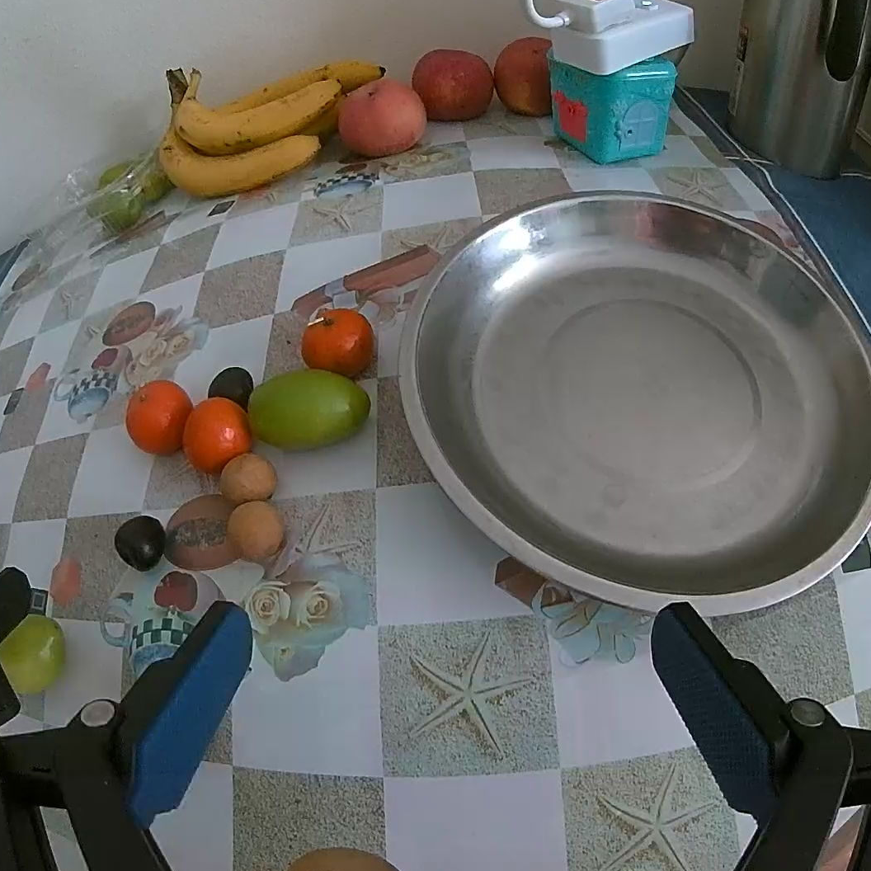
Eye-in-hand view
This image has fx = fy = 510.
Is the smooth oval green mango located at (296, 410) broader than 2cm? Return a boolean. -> true
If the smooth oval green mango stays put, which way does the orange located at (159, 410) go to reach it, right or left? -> right
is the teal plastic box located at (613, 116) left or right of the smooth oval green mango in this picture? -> right
